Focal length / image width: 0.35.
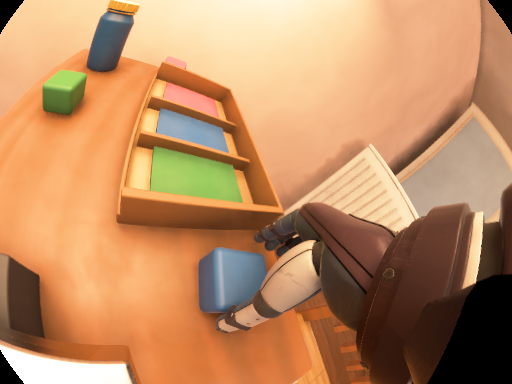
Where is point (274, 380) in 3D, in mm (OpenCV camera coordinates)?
(18, 184, 107)

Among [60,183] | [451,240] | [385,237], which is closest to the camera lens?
[451,240]

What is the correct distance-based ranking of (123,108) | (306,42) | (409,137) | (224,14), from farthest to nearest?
(409,137), (306,42), (224,14), (123,108)

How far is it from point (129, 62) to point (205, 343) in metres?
0.485

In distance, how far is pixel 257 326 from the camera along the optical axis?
14.2cm

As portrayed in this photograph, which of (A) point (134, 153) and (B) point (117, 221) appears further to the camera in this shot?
(A) point (134, 153)

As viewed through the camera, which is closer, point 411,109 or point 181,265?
point 181,265

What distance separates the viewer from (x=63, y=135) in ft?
0.355

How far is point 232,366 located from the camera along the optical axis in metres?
0.102

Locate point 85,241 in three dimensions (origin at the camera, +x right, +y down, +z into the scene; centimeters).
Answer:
(-13.1, 3.8, 9.2)

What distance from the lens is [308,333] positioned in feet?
1.583

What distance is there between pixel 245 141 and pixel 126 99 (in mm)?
200

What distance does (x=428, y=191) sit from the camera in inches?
41.53

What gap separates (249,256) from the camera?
0.140m

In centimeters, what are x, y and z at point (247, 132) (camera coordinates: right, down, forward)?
(-1.3, -9.1, 26.6)

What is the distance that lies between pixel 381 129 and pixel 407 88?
342mm

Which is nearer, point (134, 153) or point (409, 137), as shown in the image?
point (134, 153)

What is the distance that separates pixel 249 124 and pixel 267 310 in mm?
696

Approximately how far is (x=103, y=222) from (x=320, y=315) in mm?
620

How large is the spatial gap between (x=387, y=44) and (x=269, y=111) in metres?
0.632

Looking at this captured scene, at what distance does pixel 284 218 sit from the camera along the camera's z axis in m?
0.134

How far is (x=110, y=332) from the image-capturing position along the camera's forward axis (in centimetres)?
6.8

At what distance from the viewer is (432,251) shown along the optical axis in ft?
0.079
